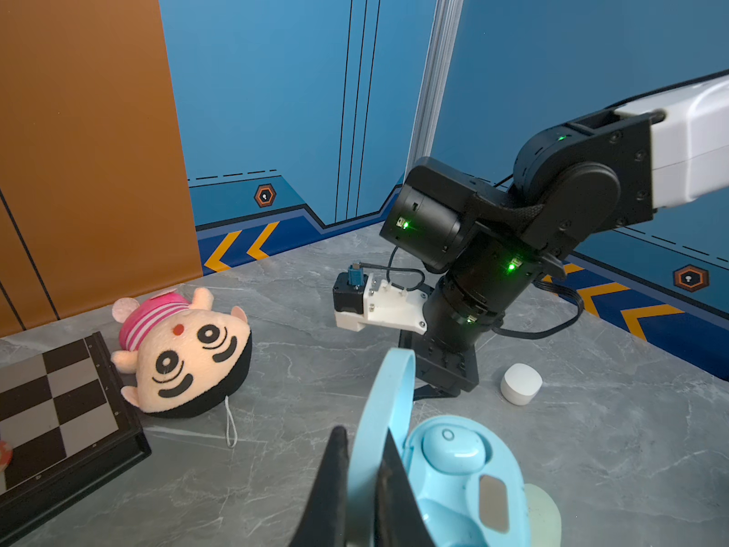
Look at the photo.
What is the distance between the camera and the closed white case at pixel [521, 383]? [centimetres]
40.6 centimetres or so.
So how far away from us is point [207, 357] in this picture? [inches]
Estimated at 12.0 inches.
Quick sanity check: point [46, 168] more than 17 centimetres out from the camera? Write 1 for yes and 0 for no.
1
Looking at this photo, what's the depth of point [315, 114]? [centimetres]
The camera is 59.9 centimetres from point [315, 114].
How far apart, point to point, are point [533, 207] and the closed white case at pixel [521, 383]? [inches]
Looks like 11.3 inches.
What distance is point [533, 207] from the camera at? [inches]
Roughly 7.9 inches.
